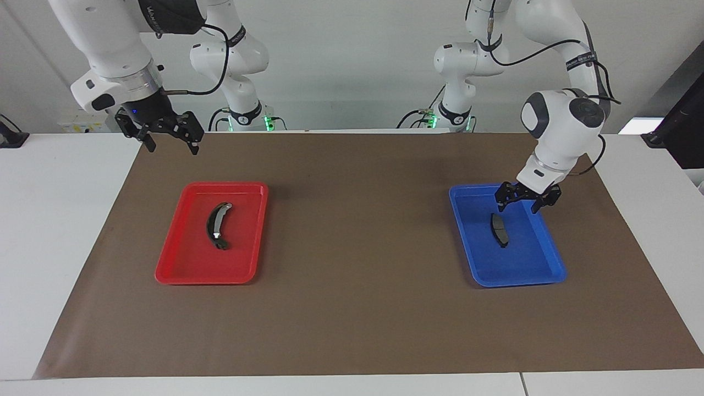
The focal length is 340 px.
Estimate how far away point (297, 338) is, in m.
0.829
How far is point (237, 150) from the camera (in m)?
1.184
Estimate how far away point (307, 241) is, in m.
0.984
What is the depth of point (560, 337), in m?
0.841
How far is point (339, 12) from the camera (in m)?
1.503
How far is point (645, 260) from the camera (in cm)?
97.5
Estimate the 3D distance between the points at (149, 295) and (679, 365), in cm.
132.8
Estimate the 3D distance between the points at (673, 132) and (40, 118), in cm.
299.0
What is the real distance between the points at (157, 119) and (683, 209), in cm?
150.7
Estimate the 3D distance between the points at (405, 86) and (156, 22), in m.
1.477
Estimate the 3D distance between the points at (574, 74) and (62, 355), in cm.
136.0
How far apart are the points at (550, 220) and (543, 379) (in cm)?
46.3
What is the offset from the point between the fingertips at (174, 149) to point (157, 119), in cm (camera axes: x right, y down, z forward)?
3.0, -3.8, -11.3
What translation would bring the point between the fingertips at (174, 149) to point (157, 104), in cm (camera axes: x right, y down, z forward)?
4.0, -6.0, -13.2
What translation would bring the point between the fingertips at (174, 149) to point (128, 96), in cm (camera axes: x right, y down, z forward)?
2.0, -6.1, -17.5
